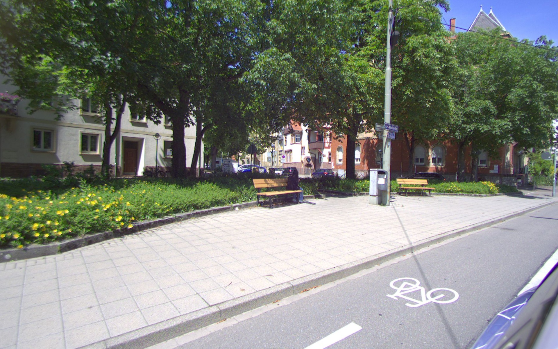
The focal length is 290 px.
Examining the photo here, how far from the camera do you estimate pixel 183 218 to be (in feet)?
21.3

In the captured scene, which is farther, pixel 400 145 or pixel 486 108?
pixel 400 145

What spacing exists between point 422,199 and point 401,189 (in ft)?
6.42

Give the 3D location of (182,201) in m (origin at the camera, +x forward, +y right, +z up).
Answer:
(6.90, -2.22, -0.70)

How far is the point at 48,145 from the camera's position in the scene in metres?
21.5

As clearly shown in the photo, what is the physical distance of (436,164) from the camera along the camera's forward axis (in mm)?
35324

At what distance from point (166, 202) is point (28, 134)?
20191 millimetres

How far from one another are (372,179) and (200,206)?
676cm

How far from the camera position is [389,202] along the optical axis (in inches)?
426

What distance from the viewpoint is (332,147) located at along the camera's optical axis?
44.9 m

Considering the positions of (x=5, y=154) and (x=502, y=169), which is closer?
(x=5, y=154)

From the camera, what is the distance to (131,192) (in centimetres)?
640

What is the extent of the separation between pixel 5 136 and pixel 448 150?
4192 centimetres

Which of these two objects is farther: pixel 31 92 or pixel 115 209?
pixel 31 92

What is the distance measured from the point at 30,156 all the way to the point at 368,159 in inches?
1290

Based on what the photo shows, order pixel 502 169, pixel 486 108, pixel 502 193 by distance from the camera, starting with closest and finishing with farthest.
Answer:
pixel 502 193
pixel 486 108
pixel 502 169

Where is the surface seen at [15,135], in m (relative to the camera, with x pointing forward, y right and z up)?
(19.45, -17.54, 2.27)

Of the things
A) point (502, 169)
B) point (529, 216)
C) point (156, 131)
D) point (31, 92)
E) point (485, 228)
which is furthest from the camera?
point (502, 169)

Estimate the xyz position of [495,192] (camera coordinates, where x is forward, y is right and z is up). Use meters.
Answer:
(17.49, 13.32, -1.26)

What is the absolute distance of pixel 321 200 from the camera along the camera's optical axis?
10834 mm

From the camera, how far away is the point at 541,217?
10.2 meters

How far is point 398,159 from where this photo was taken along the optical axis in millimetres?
35736

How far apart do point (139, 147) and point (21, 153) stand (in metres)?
8.35
